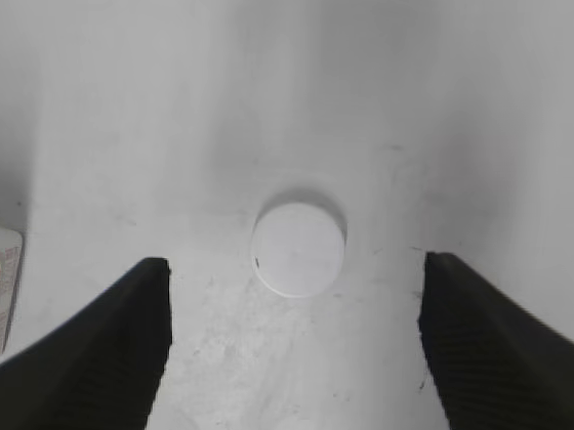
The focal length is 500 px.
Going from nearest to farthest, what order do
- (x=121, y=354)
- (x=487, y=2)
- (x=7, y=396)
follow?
(x=7, y=396) < (x=121, y=354) < (x=487, y=2)

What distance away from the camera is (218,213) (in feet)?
0.664

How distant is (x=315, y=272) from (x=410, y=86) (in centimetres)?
8.2

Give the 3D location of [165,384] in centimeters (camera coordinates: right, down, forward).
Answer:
(-5.0, 7.0, 21.5)

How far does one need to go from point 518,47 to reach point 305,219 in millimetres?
104

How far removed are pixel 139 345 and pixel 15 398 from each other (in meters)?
0.034

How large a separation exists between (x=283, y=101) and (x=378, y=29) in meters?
0.045

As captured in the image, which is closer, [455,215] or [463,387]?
[463,387]

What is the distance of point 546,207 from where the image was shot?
19.4cm

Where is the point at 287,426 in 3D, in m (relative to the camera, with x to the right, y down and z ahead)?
(0.000, 0.088, 0.215)

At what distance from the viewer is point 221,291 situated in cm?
20.8

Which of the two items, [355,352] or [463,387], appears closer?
[463,387]

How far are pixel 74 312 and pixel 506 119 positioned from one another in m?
0.189

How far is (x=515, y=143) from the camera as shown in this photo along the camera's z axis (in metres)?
0.191

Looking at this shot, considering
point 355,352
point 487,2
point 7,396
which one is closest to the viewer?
point 7,396

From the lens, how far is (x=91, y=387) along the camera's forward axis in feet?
0.265

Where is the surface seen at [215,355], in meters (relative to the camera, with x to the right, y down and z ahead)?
(-0.029, 0.058, 0.212)

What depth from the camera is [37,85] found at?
198 millimetres

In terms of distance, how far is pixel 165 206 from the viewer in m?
0.203

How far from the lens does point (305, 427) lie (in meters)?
0.215

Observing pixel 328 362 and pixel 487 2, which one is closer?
pixel 487 2

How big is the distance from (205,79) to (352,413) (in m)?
0.148

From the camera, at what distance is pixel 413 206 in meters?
0.197
